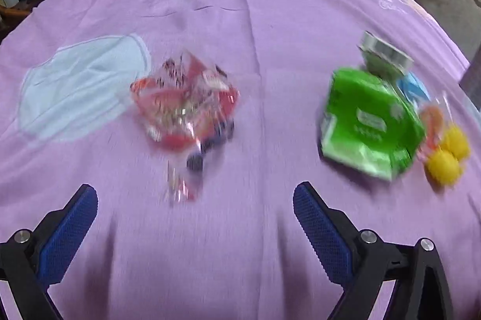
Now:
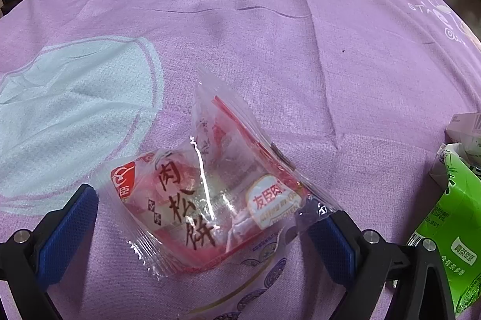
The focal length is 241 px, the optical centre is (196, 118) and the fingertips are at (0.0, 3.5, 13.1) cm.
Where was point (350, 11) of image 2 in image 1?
out of view
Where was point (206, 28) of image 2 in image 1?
[173, 23]
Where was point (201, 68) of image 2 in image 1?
[173, 45]
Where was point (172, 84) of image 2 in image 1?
[155, 56]
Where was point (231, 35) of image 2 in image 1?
[190, 26]
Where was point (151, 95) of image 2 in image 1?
[143, 63]
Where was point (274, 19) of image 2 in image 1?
[220, 12]
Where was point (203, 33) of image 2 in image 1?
[172, 26]
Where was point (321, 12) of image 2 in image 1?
[257, 3]
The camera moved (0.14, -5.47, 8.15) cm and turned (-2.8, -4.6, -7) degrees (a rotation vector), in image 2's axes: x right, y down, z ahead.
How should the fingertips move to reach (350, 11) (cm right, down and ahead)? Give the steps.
Same point in image 1: out of view, so can't triangulate
Depth by eye ≈ 21.5 cm
Right of the camera ≈ 17.7 cm
Down from the camera ≈ -12.3 cm
Offset = (right, down, depth) − fingertips = (17.7, -12.3, 21.5) − (0.0, 3.5, 13.1) = (17.7, -15.8, 8.4) cm
Between the fingers? no
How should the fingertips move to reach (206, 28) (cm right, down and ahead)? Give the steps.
Same point in image 1: (173, 23)
Lens distortion: too large to triangulate
Depth by eye ≈ 18.3 cm
Right of the camera ≈ 0.8 cm
Down from the camera ≈ -7.2 cm
Offset = (right, down, depth) − fingertips = (0.8, -7.2, 18.3) − (0.0, 3.5, 13.1) = (0.8, -10.7, 5.2) cm
Between the fingers? no
